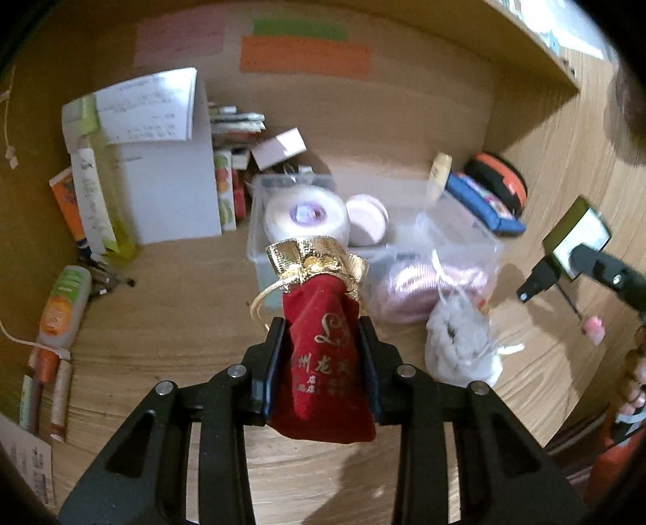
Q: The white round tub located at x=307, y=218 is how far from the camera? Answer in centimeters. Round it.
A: 19 centimeters
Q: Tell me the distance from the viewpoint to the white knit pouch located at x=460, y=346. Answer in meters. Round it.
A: 0.15 meters
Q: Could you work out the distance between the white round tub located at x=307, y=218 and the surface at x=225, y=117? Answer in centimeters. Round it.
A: 21 centimeters
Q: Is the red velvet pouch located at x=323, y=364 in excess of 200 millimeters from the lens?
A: No
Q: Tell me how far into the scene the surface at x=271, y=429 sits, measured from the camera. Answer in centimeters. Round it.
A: 14 centimeters
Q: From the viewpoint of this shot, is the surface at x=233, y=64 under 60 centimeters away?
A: Yes
